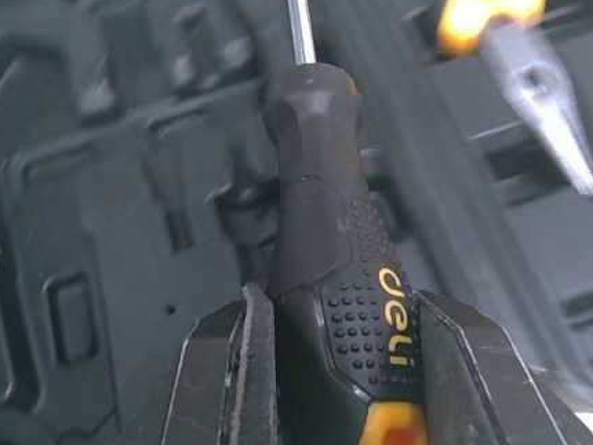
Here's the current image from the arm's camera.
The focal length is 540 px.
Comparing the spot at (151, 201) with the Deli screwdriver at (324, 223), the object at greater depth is the spot at (151, 201).
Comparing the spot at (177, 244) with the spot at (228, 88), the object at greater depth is the spot at (228, 88).
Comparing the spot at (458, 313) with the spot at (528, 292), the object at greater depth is the spot at (528, 292).
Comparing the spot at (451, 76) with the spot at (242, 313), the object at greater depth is the spot at (451, 76).
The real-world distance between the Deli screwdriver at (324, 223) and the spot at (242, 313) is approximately 1.0 inches.
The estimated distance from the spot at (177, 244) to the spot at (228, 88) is 2.5 inches.
